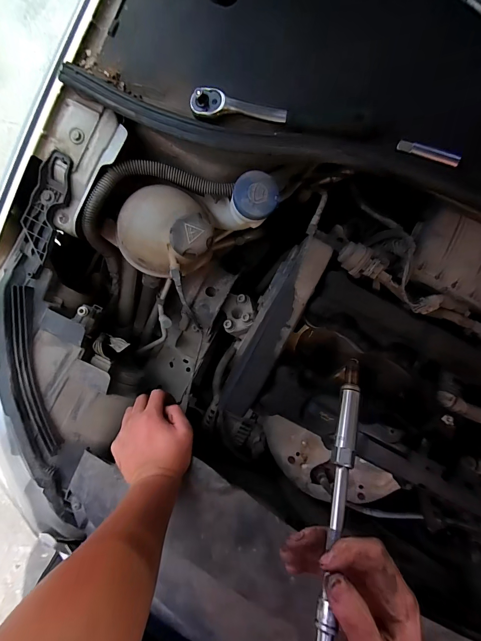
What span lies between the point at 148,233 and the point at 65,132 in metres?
0.158

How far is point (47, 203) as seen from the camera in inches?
16.91

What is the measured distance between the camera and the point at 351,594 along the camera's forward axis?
23.0 centimetres

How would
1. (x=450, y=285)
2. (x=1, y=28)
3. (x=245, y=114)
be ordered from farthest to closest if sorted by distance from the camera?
1. (x=1, y=28)
2. (x=450, y=285)
3. (x=245, y=114)

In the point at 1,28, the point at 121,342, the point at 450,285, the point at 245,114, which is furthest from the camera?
the point at 1,28

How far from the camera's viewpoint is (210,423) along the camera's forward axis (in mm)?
656

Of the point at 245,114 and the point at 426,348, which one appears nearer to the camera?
the point at 245,114

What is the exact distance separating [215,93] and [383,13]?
17.3 cm

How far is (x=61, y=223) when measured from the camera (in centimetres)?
43.8

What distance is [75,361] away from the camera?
456mm

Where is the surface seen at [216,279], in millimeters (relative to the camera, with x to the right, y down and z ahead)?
(-41, -70, 544)

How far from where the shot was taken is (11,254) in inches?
17.17

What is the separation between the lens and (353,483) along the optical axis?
0.569 m

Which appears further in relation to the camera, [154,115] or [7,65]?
[7,65]

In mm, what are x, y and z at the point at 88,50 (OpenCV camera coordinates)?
(-190, -337, 397)

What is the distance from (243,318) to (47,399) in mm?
313

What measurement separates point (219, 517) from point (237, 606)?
156mm

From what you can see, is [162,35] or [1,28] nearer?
[162,35]

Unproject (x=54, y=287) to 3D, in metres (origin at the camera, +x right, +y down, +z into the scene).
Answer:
(-0.270, -0.048, 0.462)

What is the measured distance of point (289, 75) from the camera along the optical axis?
0.346m

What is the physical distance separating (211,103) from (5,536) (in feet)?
4.419

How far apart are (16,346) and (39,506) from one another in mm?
231

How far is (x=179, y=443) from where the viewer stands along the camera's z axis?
401mm
